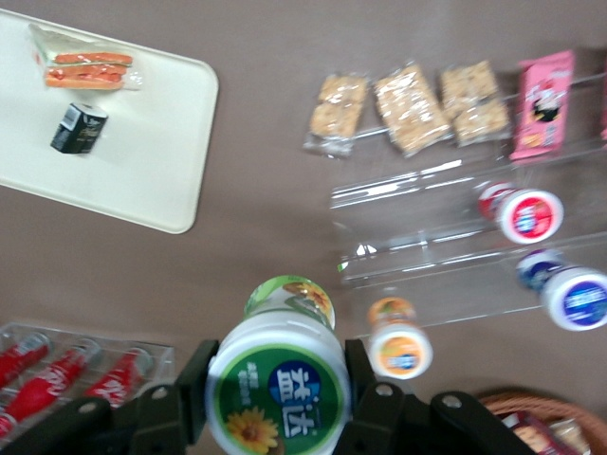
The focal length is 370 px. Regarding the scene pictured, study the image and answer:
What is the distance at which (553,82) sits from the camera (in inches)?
17.06

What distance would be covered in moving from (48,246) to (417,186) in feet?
2.070

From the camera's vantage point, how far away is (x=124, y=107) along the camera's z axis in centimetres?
56.1

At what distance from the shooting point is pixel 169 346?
65.5cm

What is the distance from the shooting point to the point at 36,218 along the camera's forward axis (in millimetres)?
624

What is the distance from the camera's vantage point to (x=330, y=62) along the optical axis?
0.517 m

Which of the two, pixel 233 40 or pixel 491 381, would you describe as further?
pixel 491 381

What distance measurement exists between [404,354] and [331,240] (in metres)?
0.251

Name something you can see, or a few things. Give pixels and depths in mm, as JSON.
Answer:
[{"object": "green gum bottle", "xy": [276, 386], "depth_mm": 127}]

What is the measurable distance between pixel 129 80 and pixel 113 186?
16.9cm

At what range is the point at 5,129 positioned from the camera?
0.590 m

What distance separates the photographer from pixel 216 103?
54.7 cm

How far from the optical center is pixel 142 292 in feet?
2.084

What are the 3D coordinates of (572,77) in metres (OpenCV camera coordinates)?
(0.356, -0.204, 0.487)

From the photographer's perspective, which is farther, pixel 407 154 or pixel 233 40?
pixel 233 40

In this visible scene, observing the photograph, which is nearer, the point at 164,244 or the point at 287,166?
the point at 287,166

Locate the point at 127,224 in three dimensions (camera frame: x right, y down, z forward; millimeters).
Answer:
(-301, -7, 608)

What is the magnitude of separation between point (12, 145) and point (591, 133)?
88.2 centimetres
